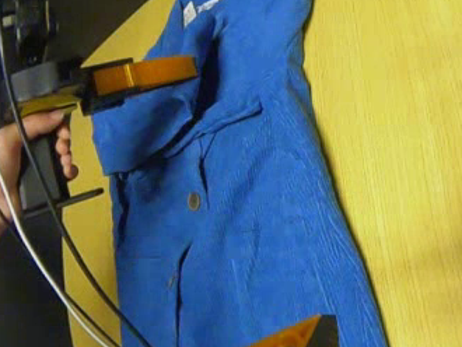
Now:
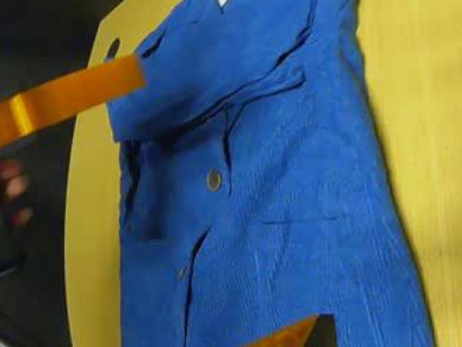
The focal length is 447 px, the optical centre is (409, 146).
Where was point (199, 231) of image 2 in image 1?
[183, 245]
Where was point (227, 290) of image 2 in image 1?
[210, 294]
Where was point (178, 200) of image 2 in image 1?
[164, 221]
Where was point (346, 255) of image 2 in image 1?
[304, 253]
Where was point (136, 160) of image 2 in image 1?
[125, 189]
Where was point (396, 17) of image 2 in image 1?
[335, 49]
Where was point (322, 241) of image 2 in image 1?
[285, 243]
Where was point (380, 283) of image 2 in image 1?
[333, 274]
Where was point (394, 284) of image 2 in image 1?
[344, 274]
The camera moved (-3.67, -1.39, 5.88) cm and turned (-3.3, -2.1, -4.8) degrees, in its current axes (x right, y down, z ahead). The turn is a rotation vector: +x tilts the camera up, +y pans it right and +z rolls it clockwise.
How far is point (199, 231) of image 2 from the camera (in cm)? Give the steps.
In image 1: (183, 245)
Lens distortion: too large to triangulate
Depth ≈ 39.4 cm
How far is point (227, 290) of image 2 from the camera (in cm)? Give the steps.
In image 1: (210, 294)
Lens distortion: too large to triangulate
Depth ≈ 34.7 cm
